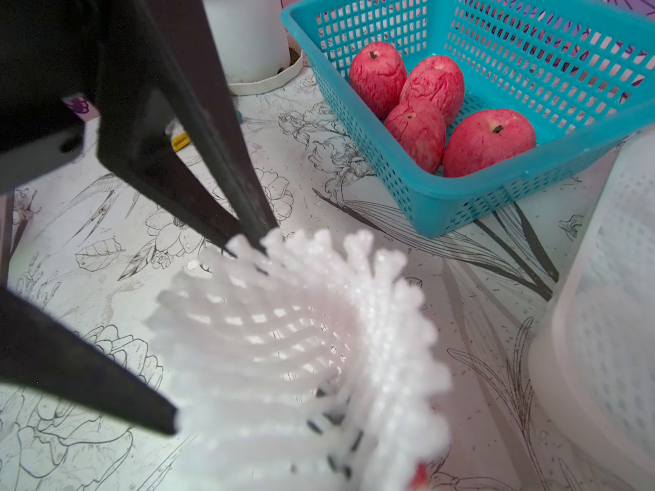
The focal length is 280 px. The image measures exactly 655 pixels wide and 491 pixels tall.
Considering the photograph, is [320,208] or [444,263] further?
[320,208]

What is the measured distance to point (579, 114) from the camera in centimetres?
27.2

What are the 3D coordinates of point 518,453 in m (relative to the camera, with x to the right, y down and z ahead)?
(0.121, 0.123, 0.172)

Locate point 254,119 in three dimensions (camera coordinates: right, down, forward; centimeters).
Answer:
(-10.8, -17.4, 41.1)

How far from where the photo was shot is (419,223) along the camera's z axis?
0.236 m

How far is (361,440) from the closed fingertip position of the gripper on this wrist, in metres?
0.053

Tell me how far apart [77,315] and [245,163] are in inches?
11.98

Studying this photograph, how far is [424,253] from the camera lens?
0.834 ft

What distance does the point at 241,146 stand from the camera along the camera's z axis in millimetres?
81

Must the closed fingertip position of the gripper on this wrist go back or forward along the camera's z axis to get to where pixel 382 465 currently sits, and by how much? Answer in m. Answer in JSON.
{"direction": "back", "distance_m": 0.053}

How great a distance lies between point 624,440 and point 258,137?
41.5 cm

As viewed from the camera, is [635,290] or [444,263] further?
[444,263]

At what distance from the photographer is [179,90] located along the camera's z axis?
71mm

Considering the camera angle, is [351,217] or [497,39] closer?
[351,217]

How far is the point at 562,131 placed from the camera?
11.34 inches

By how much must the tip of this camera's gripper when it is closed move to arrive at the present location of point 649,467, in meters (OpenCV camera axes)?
(0.133, 0.039, 0.018)

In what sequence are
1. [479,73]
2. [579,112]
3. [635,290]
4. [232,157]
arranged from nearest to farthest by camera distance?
[232,157] → [635,290] → [579,112] → [479,73]

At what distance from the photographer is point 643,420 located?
13.6cm

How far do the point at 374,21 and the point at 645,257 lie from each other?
0.390m

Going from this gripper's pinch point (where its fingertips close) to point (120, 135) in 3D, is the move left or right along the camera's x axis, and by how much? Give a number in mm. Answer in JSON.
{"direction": "left", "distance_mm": 70}

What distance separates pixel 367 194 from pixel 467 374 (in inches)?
7.18

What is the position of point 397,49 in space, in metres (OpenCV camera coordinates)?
(0.106, -0.275, 0.408)

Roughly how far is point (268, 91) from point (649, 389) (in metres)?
0.504

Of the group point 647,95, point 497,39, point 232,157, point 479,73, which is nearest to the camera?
point 232,157

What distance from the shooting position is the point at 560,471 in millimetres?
165

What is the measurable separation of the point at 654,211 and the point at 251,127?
0.422m

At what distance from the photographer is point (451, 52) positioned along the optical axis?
15.73 inches
